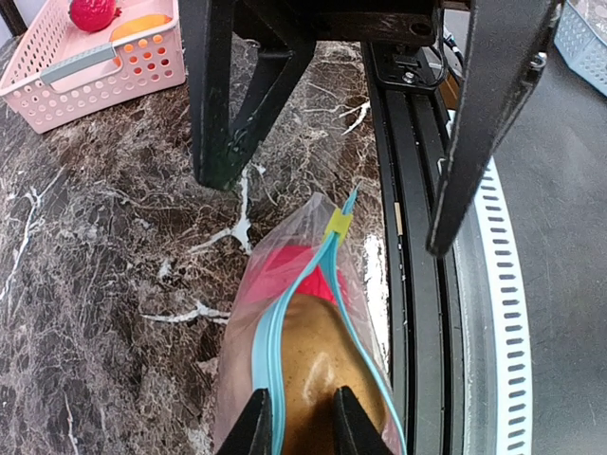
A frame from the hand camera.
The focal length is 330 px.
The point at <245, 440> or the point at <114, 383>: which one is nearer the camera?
the point at <245, 440>

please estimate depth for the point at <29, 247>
233 mm

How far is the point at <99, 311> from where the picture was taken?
215 mm

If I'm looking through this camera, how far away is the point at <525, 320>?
217 mm

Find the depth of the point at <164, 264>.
233 mm

